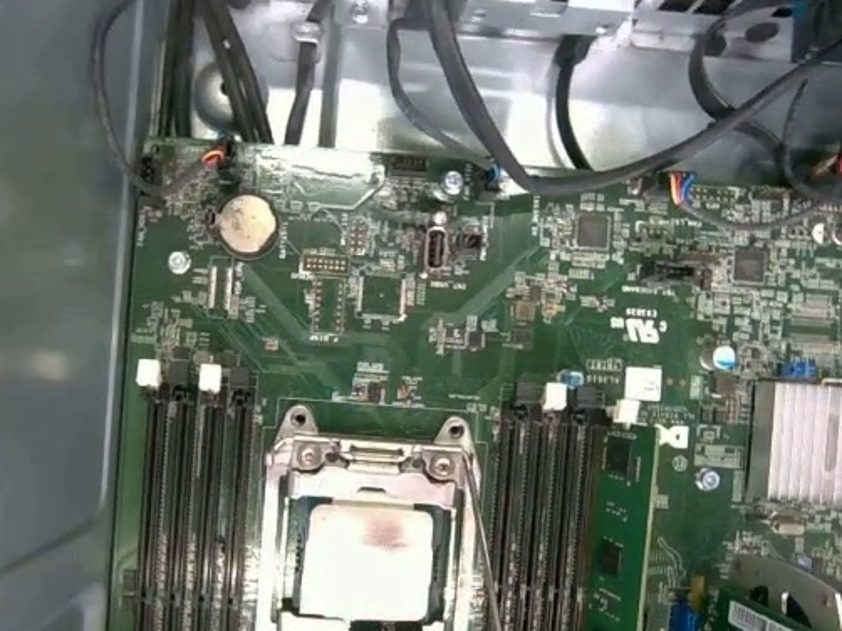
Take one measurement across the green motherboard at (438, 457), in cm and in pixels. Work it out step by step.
True size ≈ 22.4 cm
Opposite edges: (122, 442), (747, 473)
Size in pixels = √((747 − 122)² + (473 − 442)²) = 626 px
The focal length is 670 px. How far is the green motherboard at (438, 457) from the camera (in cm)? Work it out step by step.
Distance = focal length × true size ÷ size in pixels = 670 × 22.4 ÷ 626 = 24.0 cm
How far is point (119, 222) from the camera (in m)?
0.23
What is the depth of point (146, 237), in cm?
23.5
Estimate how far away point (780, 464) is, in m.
0.23
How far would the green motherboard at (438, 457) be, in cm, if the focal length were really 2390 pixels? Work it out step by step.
Distance = focal length × true size ÷ size in pixels = 2390 × 22.4 ÷ 626 = 85.5 cm
